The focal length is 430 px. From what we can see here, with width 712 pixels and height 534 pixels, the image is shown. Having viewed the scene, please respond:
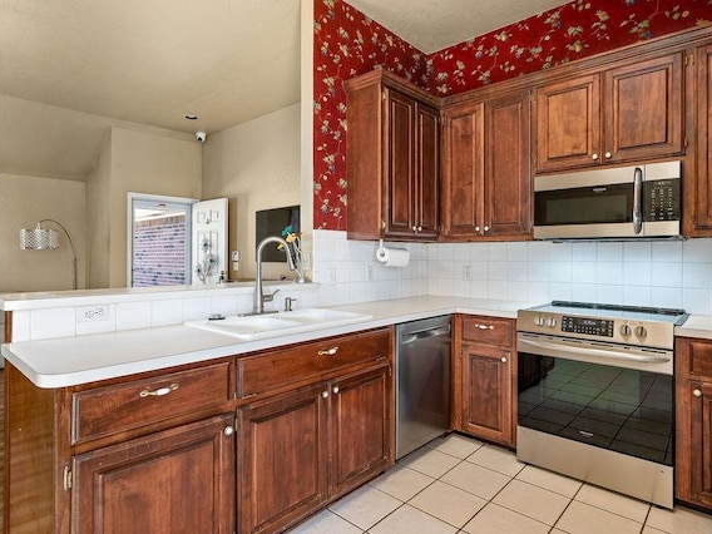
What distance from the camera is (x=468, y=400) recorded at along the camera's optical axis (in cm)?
281

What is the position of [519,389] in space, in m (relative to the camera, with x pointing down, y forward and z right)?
(0.73, 2.55, 0.97)

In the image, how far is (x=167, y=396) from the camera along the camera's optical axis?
1.44 metres

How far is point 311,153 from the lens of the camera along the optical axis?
2728 millimetres

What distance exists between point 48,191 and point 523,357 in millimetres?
6594

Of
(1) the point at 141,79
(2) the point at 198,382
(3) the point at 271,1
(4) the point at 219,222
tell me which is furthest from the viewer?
(4) the point at 219,222

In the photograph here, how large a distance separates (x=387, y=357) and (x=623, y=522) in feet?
4.33

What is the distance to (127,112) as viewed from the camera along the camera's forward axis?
5046 millimetres

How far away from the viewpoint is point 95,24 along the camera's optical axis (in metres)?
3.21

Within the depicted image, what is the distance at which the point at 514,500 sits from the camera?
217 cm

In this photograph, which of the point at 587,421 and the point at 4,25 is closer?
the point at 587,421

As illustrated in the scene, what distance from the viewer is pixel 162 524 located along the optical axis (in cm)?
143

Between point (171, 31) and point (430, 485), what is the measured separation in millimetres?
3697

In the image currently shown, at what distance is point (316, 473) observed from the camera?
1956 millimetres

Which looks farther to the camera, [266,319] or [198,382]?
[266,319]

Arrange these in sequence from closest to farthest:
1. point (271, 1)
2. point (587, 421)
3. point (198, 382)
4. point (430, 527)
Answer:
point (198, 382) < point (430, 527) < point (587, 421) < point (271, 1)

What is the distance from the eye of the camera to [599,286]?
2.82 metres

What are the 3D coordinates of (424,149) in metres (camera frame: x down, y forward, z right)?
(-0.83, 3.04, 0.48)

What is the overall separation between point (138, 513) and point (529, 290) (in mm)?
2701

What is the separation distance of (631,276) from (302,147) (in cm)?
223

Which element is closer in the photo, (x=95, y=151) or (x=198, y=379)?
(x=198, y=379)

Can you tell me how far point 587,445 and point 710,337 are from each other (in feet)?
2.66

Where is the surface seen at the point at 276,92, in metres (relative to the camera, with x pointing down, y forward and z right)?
(-1.85, 4.54, -0.85)
